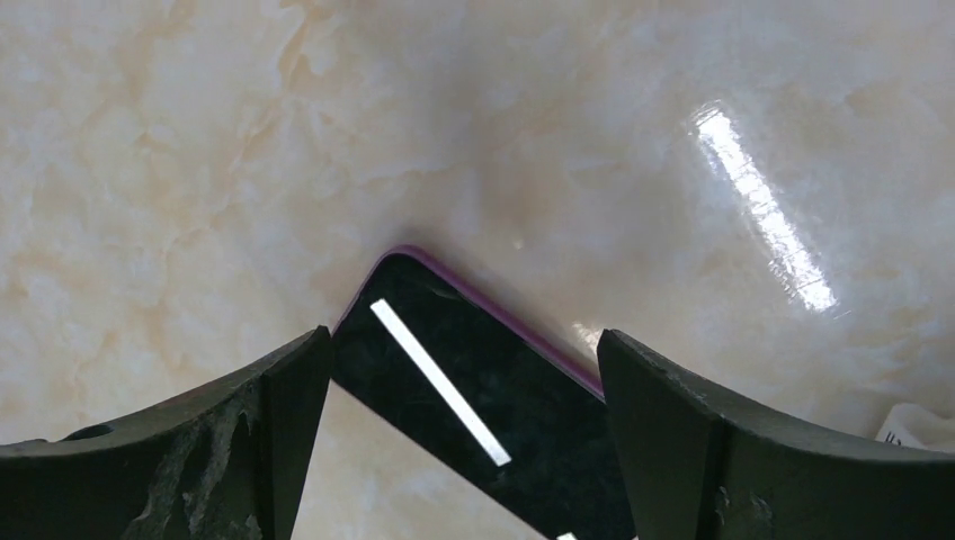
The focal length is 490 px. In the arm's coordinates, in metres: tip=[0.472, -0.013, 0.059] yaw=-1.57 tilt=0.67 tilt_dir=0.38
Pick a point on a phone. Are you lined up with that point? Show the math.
Phone: pixel (443, 365)
Where the gripper would land, going straight down: (490, 307)
Gap right in the image ≈ -0.019 m
Gap up in the image ≈ -0.026 m
Image right, in the arm's axes = (cos(yaw), sin(yaw)) = (cos(-1.57), sin(-1.57)) = (0.001, -1.000)
Image up, in the arm's axes = (-sin(yaw), cos(yaw)) = (1.000, 0.001)
Move = gap right × image right + gap up × image up = -0.019 × (0.001, -1.000) + (-0.026) × (1.000, 0.001) = (-0.026, 0.019) m
Goal = tip + move = (0.472, -0.013) + (-0.026, 0.019) = (0.446, 0.006) m
Distance to move = √((-0.026)² + 0.019²) = 0.032 m
Lined up (within 0.02 m)? 0.032 ≥ 0.02, so no
